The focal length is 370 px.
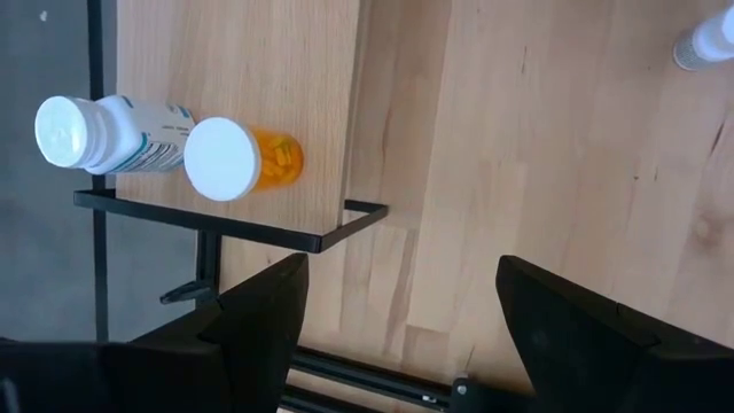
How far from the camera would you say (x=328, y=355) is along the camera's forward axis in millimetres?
440

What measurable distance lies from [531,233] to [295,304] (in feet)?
1.079

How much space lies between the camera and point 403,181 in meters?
0.397

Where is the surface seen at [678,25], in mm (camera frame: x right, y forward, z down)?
(269, 321, -161)

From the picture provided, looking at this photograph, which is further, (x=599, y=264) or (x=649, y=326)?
(x=599, y=264)

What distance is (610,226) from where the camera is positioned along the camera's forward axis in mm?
349

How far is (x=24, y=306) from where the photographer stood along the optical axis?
5.057ft

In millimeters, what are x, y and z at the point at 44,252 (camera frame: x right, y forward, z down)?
(-1314, 1479, 173)

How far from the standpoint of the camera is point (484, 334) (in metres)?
0.392

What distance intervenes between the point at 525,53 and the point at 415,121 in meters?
0.122

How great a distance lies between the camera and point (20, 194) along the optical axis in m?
1.468

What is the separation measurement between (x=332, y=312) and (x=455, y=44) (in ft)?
1.056

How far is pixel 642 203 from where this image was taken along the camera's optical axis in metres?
0.341

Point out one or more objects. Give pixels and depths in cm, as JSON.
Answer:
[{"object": "small bottle", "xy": [705, 44], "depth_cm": 27.7}]

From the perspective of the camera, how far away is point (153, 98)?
289 mm

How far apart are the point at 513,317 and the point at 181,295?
463 millimetres

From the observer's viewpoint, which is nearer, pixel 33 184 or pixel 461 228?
pixel 461 228

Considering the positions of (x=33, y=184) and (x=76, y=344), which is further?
(x=33, y=184)
